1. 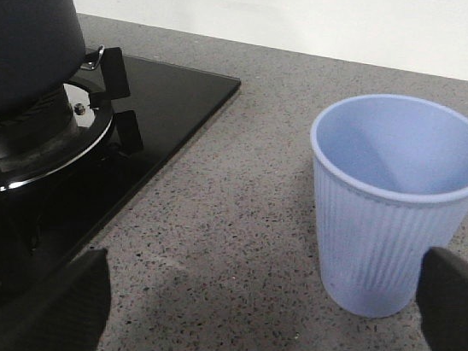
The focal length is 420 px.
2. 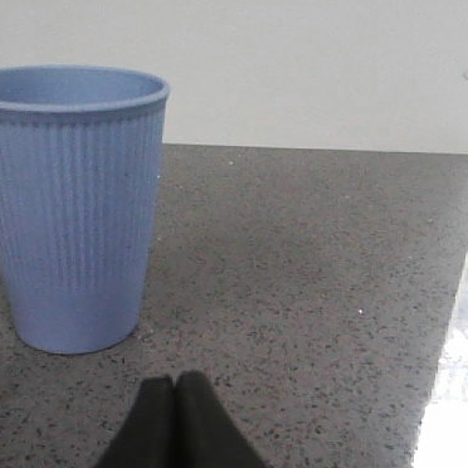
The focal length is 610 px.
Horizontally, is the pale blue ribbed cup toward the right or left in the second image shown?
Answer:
Left
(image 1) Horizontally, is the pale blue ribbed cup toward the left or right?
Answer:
Right
